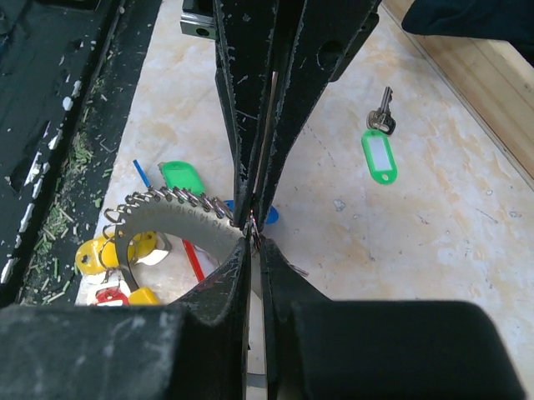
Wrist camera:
Question: Would the green tag located at 380,162 have to move rightward in the picture to reach its centre?
Answer: No.

Question: A robot computes the horizontal offset from the green tag located at 380,162 to the yellow-tagged key located at 86,258 in image pixels, with x increasing rightward. Is that offset positive or negative?
Answer: Negative.

Question: Of the gripper's right or left sides in the wrist camera view, which one has the yellow-tagged key located at 86,258?
Answer: Left.

Question: If the photo is cropped starting at the lower edge, would the green tag located at 380,162 be removed before the yellow-tagged key located at 86,258?
Answer: No.

